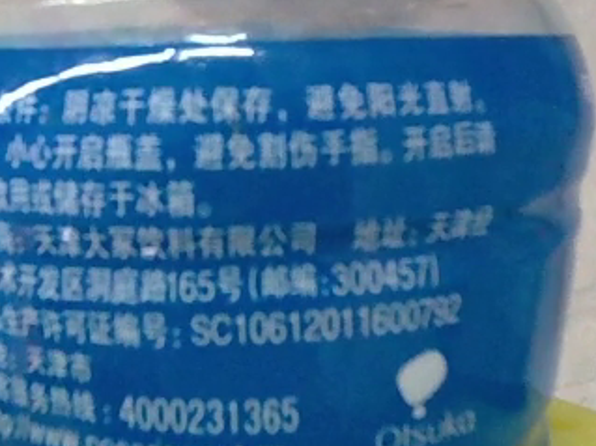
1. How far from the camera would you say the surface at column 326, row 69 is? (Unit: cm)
5.1 cm
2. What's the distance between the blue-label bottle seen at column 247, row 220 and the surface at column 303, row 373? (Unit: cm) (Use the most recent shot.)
1.1 cm
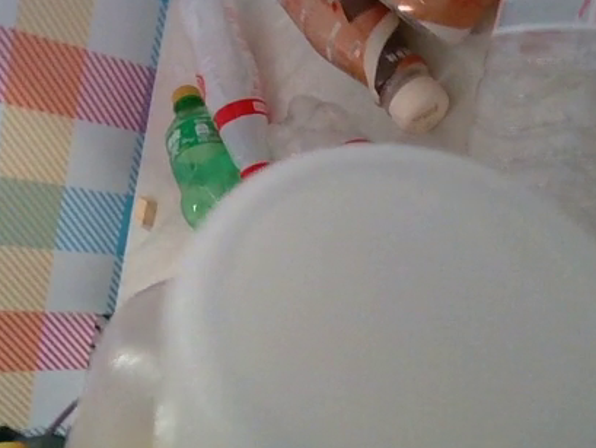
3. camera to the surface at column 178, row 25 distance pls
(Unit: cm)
67.4 cm
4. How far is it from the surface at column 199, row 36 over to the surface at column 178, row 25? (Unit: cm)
18.5 cm
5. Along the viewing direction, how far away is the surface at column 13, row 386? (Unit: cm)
73.1 cm
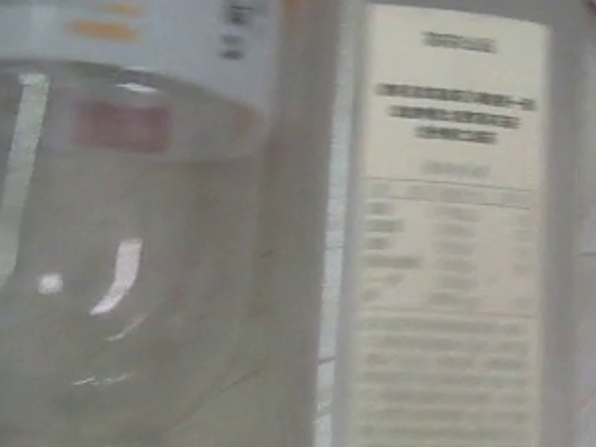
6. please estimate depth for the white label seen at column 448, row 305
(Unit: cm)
13.2 cm
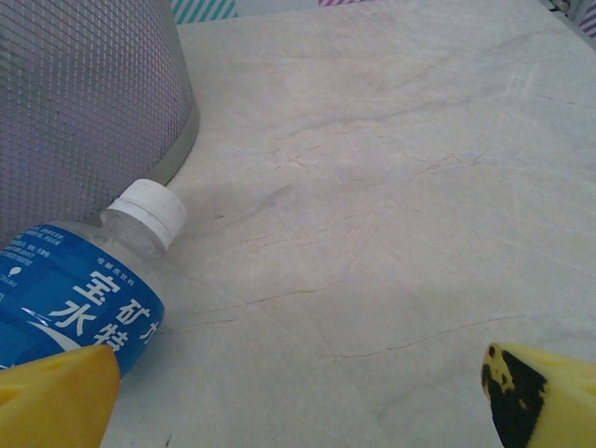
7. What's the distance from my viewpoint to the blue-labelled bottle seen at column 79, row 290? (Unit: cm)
11.9 cm
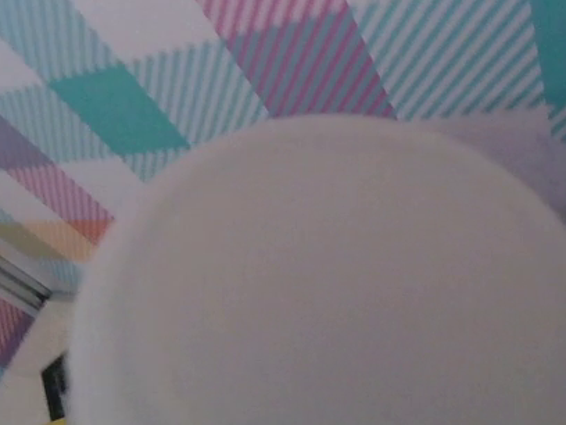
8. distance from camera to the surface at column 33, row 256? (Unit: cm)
77.6 cm
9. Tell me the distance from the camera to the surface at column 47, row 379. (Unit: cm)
67.2 cm
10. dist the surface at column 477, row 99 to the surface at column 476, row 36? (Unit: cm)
4.3 cm
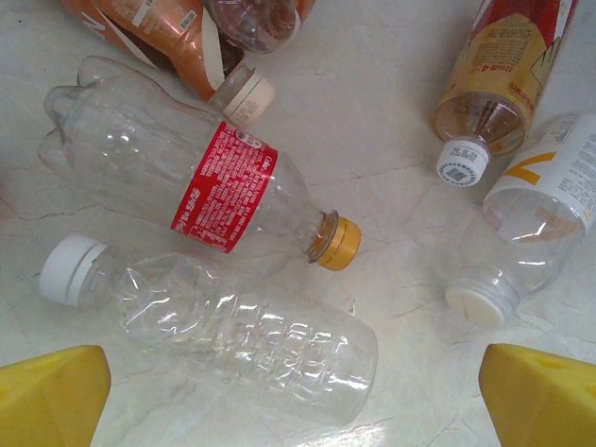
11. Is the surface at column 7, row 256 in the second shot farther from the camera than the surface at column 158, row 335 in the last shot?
Yep
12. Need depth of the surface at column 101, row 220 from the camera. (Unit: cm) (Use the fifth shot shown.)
60.9 cm
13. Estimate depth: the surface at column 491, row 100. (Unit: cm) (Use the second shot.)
26.7 cm
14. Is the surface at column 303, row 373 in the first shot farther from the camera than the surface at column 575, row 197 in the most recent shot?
Nope
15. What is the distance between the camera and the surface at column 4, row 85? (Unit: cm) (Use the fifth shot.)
45.0 cm
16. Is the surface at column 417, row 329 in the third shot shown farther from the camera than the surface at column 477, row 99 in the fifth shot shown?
Nope
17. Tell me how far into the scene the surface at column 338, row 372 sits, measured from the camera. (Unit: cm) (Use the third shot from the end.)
15.1 cm
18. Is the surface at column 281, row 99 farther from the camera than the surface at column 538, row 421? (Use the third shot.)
Yep
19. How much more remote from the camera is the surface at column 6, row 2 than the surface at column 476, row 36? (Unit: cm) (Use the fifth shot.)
9.2 cm
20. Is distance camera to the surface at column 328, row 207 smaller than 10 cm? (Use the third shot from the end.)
Nope
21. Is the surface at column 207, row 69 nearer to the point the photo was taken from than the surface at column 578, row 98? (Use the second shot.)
Nope
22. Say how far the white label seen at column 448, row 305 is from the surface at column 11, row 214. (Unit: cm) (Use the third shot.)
7.5 cm
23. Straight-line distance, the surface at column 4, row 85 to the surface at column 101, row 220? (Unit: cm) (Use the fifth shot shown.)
19.6 cm
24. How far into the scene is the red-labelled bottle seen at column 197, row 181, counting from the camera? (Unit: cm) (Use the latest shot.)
16.1 cm
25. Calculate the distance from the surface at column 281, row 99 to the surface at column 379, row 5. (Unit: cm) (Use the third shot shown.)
2.6 cm
